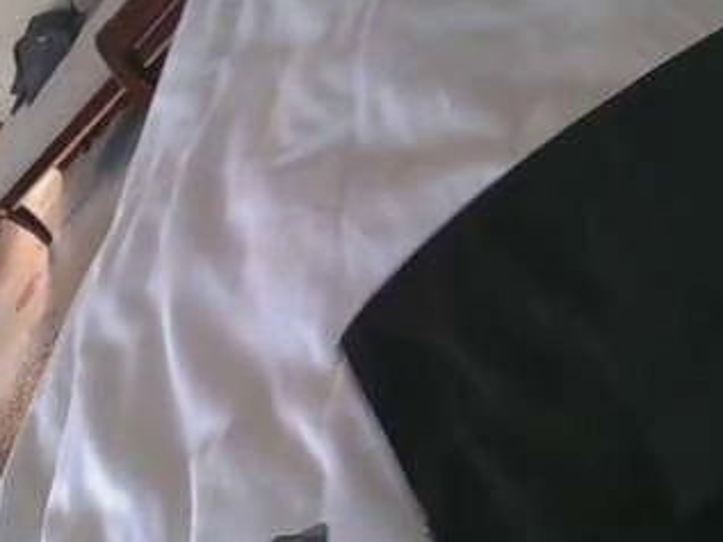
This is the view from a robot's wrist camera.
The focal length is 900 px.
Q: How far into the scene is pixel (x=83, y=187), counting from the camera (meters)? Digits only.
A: 3.902
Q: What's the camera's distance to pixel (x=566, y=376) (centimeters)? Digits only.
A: 25.6
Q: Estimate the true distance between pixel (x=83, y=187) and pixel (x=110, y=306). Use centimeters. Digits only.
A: 345.4
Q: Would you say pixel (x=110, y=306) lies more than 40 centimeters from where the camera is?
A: Yep
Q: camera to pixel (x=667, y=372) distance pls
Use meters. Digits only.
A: 0.232
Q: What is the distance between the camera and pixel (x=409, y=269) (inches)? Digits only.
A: 12.9
